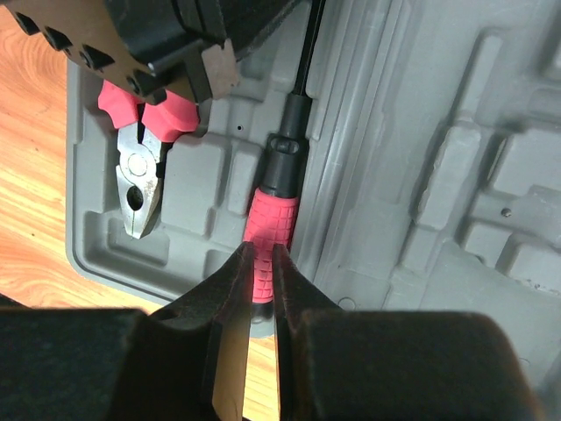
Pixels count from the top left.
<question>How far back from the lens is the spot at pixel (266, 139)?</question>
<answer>About 14.4 centimetres</answer>
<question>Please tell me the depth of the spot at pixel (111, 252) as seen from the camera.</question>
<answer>About 18.7 centimetres</answer>
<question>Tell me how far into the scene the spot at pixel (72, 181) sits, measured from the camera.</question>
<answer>About 16.6 centimetres</answer>
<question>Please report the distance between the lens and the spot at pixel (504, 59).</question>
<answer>About 12.3 centimetres</answer>
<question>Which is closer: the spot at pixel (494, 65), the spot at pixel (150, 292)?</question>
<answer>The spot at pixel (494, 65)</answer>
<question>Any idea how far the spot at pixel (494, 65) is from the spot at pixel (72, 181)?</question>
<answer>About 19.0 centimetres</answer>
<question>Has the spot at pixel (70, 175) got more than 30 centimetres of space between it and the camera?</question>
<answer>Nope</answer>
